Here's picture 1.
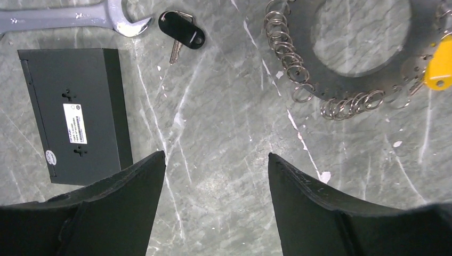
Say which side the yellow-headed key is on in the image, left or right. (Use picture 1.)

right

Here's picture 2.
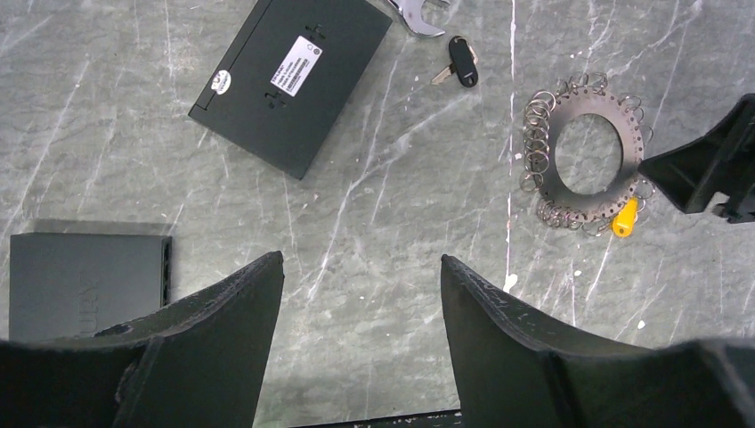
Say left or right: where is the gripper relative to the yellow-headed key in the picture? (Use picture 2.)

left

